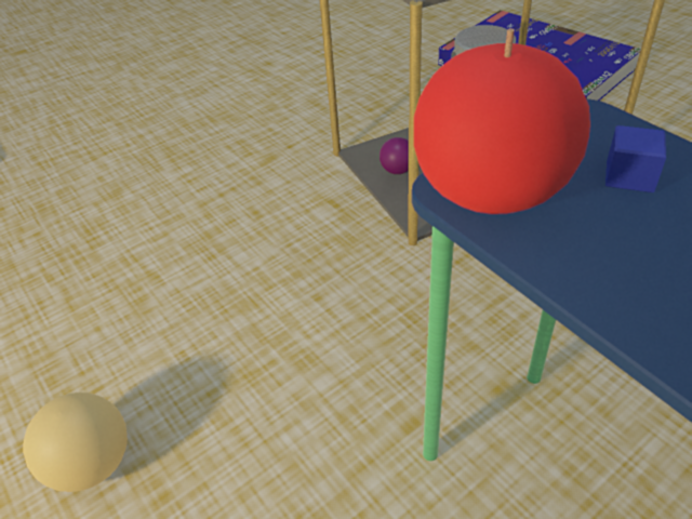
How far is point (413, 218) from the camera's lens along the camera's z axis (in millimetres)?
589

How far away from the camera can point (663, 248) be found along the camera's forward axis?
0.847 ft

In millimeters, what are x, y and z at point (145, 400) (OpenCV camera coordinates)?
(-159, 112, 503)

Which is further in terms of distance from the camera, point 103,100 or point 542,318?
point 103,100

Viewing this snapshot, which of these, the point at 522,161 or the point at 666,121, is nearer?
the point at 522,161

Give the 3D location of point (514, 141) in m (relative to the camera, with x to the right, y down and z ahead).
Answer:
(0.062, -0.044, 0.234)

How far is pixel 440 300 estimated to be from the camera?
33.3 centimetres

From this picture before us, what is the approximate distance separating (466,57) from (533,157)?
0.05 m

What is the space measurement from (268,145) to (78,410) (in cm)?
41.6

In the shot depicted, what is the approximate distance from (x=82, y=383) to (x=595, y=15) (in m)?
0.87

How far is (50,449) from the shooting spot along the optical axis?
0.41 meters

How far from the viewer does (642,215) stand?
0.896ft

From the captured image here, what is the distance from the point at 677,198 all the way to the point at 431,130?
0.12 m

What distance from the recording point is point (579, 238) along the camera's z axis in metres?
0.27

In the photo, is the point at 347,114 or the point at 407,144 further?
the point at 347,114

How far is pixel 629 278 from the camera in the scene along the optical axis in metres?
0.25

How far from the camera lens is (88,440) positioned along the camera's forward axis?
1.365 ft
